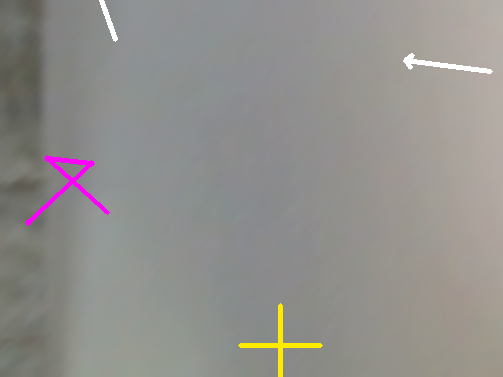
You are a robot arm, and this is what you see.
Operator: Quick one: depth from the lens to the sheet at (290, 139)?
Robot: approximately 9.9 cm
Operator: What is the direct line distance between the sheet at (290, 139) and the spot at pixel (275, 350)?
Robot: approximately 2.7 cm
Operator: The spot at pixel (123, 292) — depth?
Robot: approximately 9.6 cm
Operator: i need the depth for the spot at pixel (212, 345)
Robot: approximately 9.6 cm
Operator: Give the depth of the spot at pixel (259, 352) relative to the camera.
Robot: approximately 9.7 cm
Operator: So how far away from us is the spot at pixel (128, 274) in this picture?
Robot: approximately 9.6 cm
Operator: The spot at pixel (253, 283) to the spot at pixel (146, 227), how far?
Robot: approximately 1.5 cm
